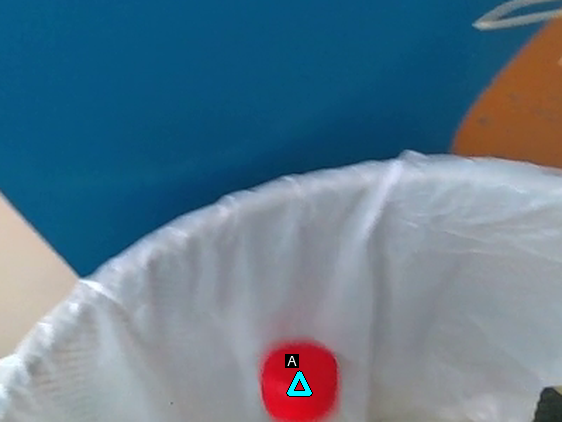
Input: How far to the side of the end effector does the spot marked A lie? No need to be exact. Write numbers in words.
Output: Right by two centimetres.
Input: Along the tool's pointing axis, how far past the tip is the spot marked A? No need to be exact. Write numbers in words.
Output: Nine centimetres.
